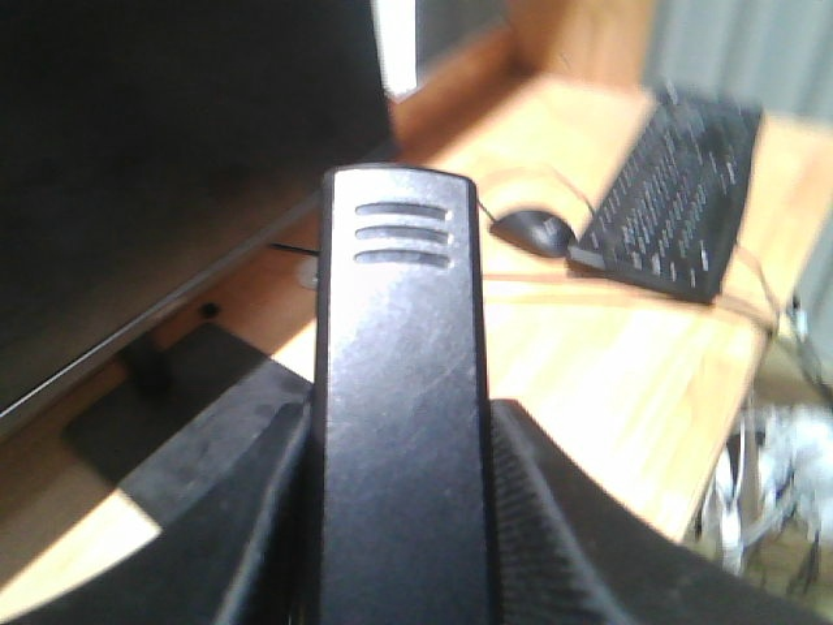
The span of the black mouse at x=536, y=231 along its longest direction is 8.2 cm.
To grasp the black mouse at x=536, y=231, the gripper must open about 5.1 cm.
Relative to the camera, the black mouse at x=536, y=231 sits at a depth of 70.7 cm.
